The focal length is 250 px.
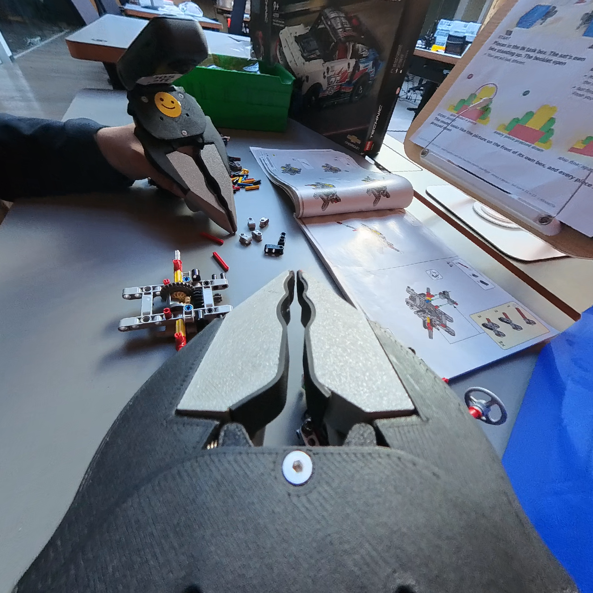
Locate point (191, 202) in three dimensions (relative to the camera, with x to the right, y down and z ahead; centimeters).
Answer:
(-13.4, -11.9, 31.6)

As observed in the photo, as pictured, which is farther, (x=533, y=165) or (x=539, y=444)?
(x=533, y=165)

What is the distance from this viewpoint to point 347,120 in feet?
1.830

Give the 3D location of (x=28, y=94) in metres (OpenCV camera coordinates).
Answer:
(-2.766, -2.086, 2.571)

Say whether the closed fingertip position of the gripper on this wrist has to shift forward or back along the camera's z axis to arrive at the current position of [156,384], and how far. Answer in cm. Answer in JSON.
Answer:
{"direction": "back", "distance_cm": 8.2}

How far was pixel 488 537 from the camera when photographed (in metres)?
0.041

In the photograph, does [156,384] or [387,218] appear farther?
[387,218]

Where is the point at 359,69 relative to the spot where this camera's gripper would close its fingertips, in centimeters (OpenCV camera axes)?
(12.6, -43.8, 34.3)

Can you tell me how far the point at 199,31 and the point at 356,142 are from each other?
434 mm

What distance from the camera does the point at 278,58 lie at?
2.111 ft

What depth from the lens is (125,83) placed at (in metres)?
0.252

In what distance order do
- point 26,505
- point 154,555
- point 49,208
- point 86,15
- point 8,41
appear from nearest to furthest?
point 154,555, point 26,505, point 49,208, point 86,15, point 8,41

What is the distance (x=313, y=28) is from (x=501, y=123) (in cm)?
46.8

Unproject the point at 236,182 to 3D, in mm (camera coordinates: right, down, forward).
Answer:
(-97, -184, 400)

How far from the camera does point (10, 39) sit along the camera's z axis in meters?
3.540

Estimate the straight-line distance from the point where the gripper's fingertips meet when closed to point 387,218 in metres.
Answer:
0.286

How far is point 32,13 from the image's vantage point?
415.3cm

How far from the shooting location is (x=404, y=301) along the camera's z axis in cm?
26.6

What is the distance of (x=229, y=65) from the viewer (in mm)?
629

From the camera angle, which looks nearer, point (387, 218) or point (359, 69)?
point (387, 218)

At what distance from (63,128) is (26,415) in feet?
1.039

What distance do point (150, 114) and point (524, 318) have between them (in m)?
0.448

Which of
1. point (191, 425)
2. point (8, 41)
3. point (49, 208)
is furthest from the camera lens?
point (8, 41)

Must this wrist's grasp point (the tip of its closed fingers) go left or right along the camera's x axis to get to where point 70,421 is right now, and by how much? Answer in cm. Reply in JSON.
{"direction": "left", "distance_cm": 14.6}

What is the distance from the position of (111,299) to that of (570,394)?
0.353 meters

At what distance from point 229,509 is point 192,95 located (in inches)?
26.43

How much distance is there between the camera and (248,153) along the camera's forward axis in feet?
1.622
